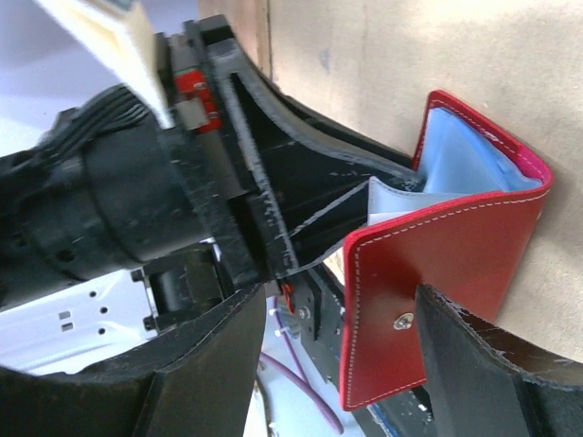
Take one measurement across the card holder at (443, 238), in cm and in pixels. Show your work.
True size ≈ 13.0 cm
Edges: (366, 404), (487, 119)
Size in the image = √((487 − 366)² + (404 − 119)²) = 310 px
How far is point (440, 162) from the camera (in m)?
0.192
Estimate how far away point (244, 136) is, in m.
0.141
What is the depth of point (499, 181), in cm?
16.0
